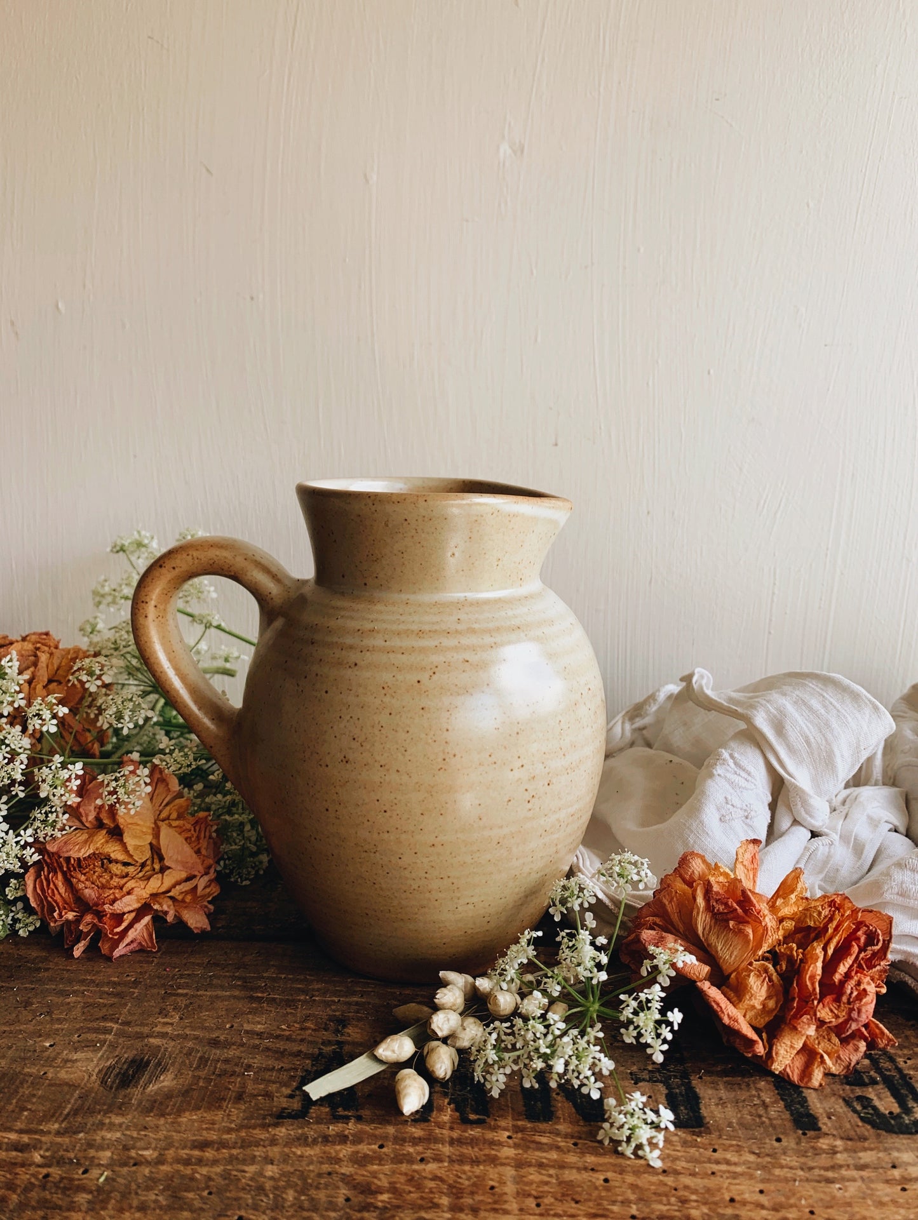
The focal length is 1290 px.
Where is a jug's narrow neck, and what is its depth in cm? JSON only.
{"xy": [429, 540], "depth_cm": 43.6}
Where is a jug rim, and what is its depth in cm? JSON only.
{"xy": [431, 491], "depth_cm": 50.1}
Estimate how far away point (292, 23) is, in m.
0.551
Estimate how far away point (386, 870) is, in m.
0.441
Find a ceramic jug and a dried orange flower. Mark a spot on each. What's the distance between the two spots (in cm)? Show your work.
Ceramic jug: at (403, 716), depth ≈ 42.9 cm
Dried orange flower: at (773, 964), depth ≈ 43.1 cm
Gap across the image ≈ 14.9 cm
Depth gap = 43.1 - 42.9 = 0.2 cm
Straight-line distance = √(gap across the image² + depth gap²) = √(14.9² + 0.2²) = 14.9 cm
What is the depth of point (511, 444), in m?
0.588
